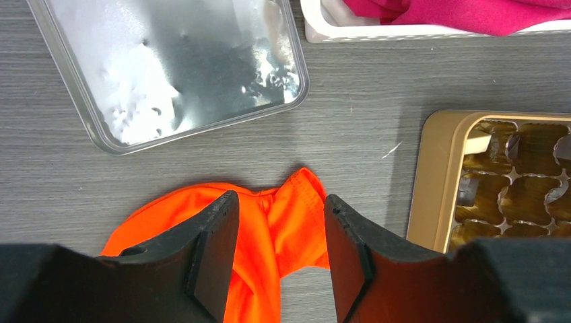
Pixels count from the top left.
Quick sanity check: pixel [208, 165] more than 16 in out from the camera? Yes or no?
No.
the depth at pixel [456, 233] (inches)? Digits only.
11.1
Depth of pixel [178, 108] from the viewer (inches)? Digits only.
9.7
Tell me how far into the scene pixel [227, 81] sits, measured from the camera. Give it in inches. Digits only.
9.6
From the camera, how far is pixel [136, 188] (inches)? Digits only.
10.2
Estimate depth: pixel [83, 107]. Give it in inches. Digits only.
9.4
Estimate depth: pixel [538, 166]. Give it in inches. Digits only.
9.7
